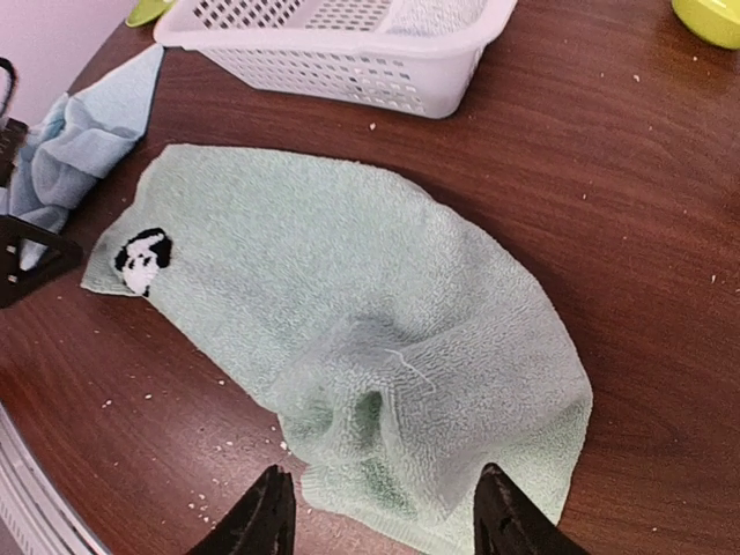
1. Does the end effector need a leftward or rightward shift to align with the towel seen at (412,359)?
Right.
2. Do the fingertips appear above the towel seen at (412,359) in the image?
No.
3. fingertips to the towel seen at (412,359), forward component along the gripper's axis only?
~6.0 cm.
